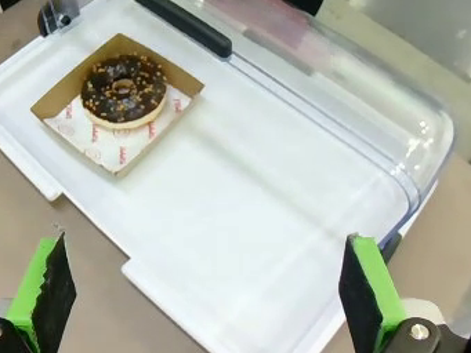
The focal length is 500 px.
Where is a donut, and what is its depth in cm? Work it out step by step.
Location: (126, 86)
Endpoints: (82, 92), (166, 92)
Size in the image = 166 - 82 = 84 px
Real size ~ 9.2 cm
Depth = focal length * real size / size in the image = 500 * 9.2 / 84 = 54.8 cm
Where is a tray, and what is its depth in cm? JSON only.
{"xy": [199, 240], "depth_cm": 46.3}
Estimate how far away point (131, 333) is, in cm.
41.9
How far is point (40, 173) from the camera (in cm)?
48.1
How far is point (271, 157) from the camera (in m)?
0.52
